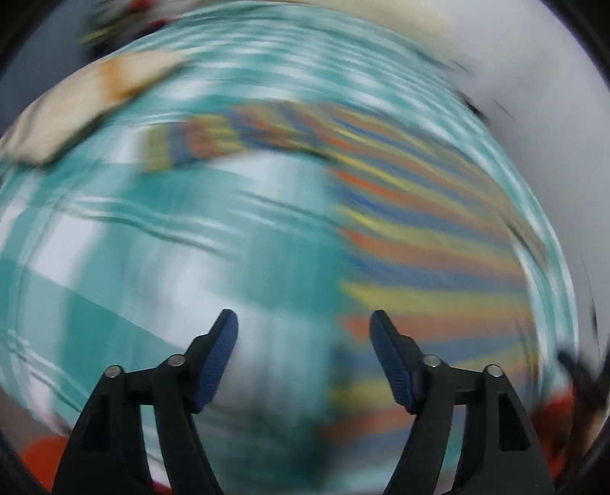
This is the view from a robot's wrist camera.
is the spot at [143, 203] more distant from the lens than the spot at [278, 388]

Yep.

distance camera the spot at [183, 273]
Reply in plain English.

Close to 16.7 centimetres.

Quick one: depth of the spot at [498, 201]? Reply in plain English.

About 38.8 centimetres from the camera.

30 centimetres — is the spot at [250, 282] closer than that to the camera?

Yep.

